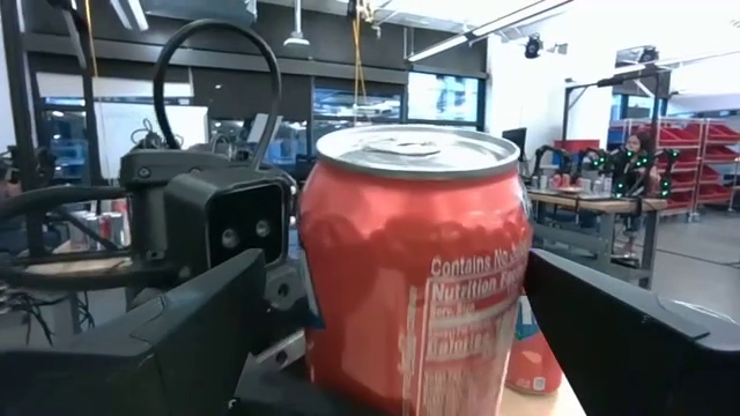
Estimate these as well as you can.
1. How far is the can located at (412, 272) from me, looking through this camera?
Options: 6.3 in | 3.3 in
3.3 in
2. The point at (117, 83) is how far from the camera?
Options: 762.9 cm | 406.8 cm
406.8 cm
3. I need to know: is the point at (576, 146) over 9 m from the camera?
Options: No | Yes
No
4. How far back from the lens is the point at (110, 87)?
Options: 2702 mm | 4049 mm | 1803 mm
4049 mm
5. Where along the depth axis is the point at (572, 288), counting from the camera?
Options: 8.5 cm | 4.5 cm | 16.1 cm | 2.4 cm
8.5 cm
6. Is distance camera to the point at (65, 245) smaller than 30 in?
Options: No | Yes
No
